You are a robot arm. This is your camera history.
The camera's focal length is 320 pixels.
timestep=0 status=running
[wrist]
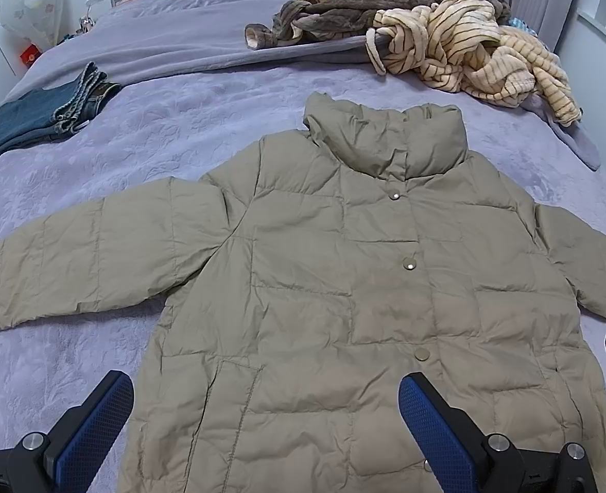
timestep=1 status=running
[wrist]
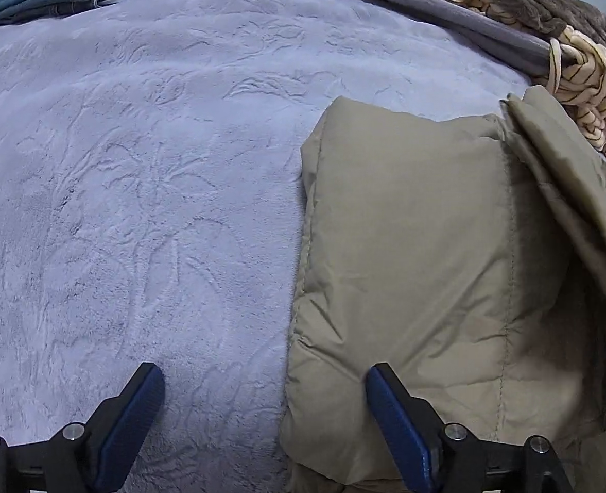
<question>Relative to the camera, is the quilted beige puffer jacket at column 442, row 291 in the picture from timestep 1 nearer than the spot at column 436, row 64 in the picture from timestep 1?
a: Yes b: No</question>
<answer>a</answer>
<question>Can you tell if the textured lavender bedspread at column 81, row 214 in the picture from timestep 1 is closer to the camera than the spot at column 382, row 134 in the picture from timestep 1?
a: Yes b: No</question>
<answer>a</answer>
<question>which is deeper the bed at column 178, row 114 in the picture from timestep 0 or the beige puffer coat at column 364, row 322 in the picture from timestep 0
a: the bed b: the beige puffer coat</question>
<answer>a</answer>
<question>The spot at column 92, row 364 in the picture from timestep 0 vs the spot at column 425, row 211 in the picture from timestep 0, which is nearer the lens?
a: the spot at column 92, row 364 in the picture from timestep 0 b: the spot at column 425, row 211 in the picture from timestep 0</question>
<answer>a</answer>
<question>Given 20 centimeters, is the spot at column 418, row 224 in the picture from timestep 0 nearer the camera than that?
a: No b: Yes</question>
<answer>a</answer>
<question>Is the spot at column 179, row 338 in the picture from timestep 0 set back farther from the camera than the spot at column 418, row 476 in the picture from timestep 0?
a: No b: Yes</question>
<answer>b</answer>
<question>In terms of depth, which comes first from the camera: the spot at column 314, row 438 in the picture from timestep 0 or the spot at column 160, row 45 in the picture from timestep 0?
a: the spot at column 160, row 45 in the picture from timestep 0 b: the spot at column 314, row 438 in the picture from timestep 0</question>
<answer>b</answer>
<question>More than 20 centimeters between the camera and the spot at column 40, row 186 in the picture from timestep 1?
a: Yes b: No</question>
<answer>b</answer>
